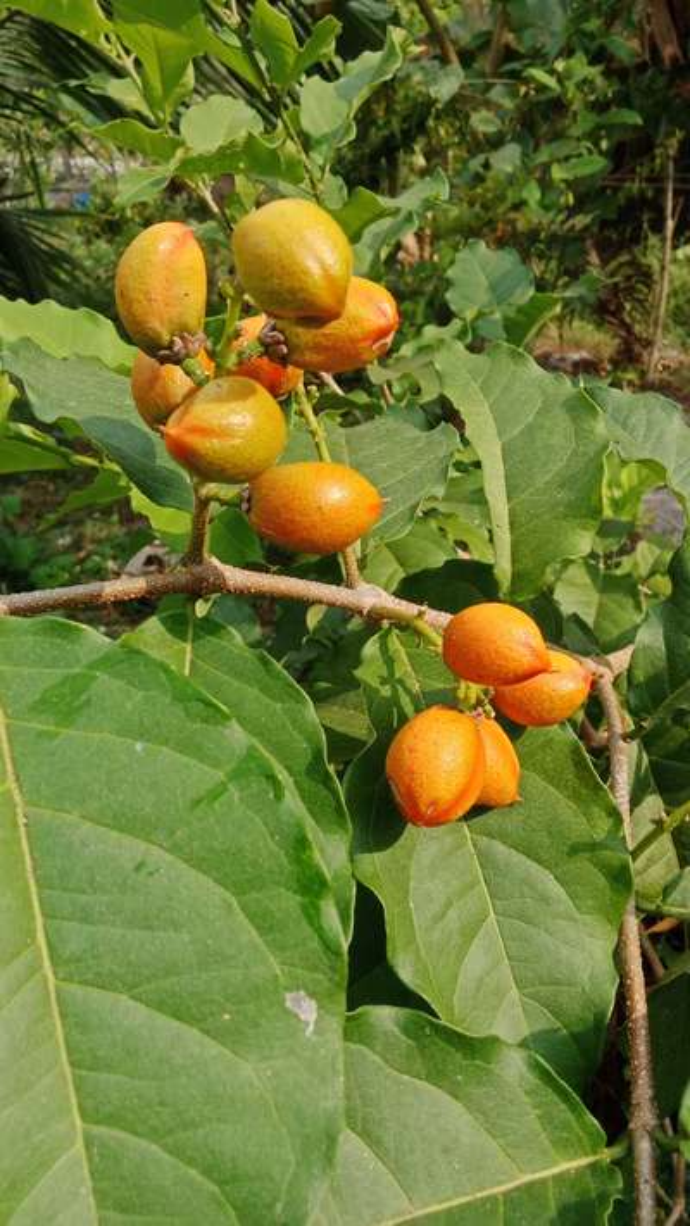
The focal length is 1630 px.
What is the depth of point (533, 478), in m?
0.380
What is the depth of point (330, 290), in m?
0.282
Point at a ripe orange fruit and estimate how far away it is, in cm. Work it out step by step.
Location: (313, 506)
Opposite edges: (252, 506), (382, 507)
Span in the image = sqrt((382 - 252)^2 + (507 - 506)^2) = 130 px
Real span: about 2.4 cm
Depth = focal length * real span / span in the image = 1630 * 2.4 / 130 = 30.1 cm
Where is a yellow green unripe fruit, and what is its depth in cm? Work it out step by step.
Location: (161, 285)
Opposite edges: (152, 354), (169, 221)
Span in the image = sqrt((169 - 152)^2 + (354 - 221)^2) = 134 px
Real span: about 2.4 cm
Depth = focal length * real span / span in the image = 1630 * 2.4 / 134 = 29.2 cm
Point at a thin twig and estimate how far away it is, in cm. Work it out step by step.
Location: (663, 262)
Opposite edges: (652, 378), (673, 142)
Span in the image = sqrt((673 - 652)^2 + (378 - 142)^2) = 237 px
Real span: about 19.4 cm
Depth = focal length * real span / span in the image = 1630 * 19.4 / 237 = 133.4 cm
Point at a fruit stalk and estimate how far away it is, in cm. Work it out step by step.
Location: (326, 459)
Opposite edges: (301, 383), (357, 587)
Span in the image = sqrt((357 - 301)^2 + (587 - 383)^2) = 212 px
Real span: about 4.5 cm
Depth = focal length * real span / span in the image = 1630 * 4.5 / 212 = 34.6 cm
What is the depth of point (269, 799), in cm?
27.2
